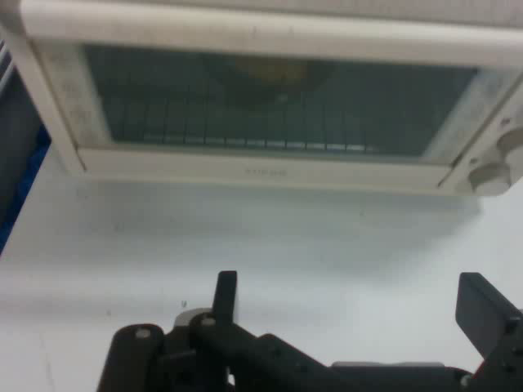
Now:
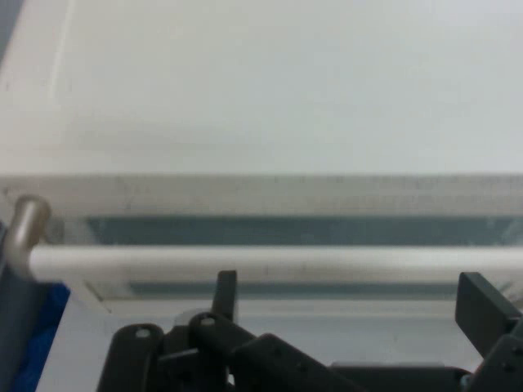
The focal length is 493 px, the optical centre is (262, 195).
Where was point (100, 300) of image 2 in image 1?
[76, 148]
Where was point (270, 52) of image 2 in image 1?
out of view
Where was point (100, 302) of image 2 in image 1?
[75, 151]
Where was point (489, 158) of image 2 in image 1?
out of view
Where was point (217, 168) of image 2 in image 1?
out of view
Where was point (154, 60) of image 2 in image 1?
out of view
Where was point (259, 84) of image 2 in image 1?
out of view
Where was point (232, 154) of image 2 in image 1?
out of view
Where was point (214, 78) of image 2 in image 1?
out of view
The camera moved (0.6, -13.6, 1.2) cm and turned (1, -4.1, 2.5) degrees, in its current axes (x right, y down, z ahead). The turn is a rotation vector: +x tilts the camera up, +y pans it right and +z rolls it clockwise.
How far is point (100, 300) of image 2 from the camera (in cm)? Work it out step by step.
Same point in image 1: (76, 148)
Lens distortion: small
Corrected for the turn = (76, 148) rotated by (-1, 4.1, -2.5) degrees = (114, 165)
Parallax in y = 165 − 300 = -135 px
Pixels from centre = 165 − 195 = -30 px
Depth = (focal length × move down − pixels from centre × move ahead) / parallax = (493 × (-13.6) − (-30) × 1.2) / (-135) = (-6704.8 − (-36)) / (-135) = -6668.8 / (-135) = 49.4 cm
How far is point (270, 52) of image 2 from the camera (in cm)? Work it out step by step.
Same point in image 1: out of view, so can't triangulate
Estimated depth ≈ 36.5 cm
